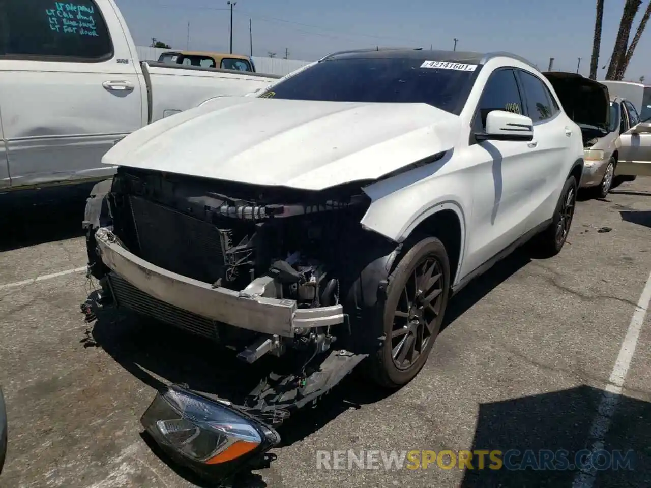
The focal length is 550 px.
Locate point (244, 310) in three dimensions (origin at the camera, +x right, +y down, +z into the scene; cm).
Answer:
(-35, 29, 237)

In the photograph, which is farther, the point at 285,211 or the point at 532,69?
the point at 532,69

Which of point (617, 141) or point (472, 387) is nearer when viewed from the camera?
point (472, 387)

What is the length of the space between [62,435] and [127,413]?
1.03 feet

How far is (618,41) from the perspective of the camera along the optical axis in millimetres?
17875

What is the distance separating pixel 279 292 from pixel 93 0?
423 centimetres

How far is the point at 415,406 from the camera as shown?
3.03 metres

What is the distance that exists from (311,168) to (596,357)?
249cm

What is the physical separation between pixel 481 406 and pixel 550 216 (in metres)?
2.63

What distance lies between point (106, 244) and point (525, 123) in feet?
8.39

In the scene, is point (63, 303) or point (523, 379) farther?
point (63, 303)

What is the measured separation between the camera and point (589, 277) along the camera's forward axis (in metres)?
5.19

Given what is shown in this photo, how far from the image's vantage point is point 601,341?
12.8ft

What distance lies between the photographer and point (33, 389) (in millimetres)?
3008

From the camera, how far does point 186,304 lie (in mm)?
2568

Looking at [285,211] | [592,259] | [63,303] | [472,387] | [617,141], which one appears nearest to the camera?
[285,211]

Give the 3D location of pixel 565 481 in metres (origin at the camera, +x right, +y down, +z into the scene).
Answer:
(1.12, 1.10, 2.55)

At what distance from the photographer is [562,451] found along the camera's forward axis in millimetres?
2740

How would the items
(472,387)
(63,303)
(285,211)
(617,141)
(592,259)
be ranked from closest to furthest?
(285,211)
(472,387)
(63,303)
(592,259)
(617,141)

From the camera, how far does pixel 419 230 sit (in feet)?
9.93

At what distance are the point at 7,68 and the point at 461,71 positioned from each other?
363 cm

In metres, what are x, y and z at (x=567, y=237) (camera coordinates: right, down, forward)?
(2.90, -0.08, 6.58)

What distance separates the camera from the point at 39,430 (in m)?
2.70
